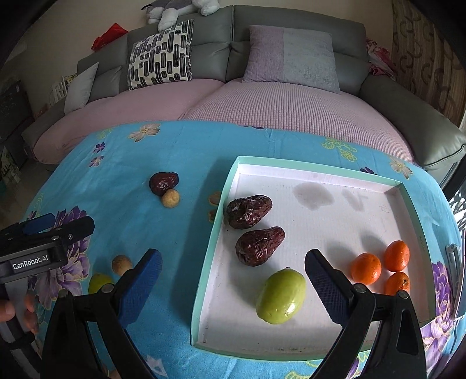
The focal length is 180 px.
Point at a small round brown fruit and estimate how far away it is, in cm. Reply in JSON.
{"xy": [170, 199], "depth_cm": 21.9}
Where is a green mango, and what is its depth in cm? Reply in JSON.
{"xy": [282, 295], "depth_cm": 12.0}
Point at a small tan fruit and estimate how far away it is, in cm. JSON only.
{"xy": [122, 263], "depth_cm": 15.8}
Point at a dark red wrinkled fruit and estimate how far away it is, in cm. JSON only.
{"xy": [256, 246], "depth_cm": 15.1}
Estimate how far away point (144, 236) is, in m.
0.199
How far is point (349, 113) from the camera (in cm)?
39.5
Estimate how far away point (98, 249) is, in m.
0.184
